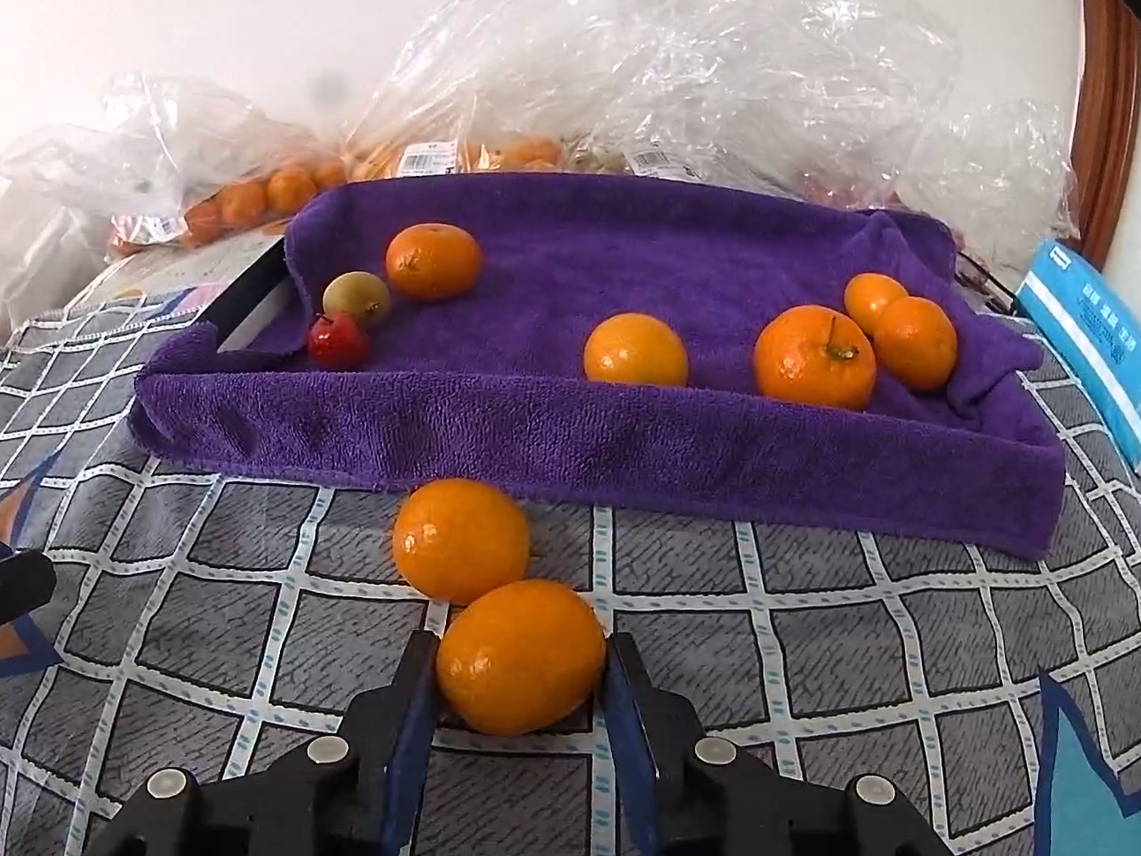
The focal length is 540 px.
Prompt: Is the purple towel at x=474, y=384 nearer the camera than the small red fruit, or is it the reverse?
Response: purple towel

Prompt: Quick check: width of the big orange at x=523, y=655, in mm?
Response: 33

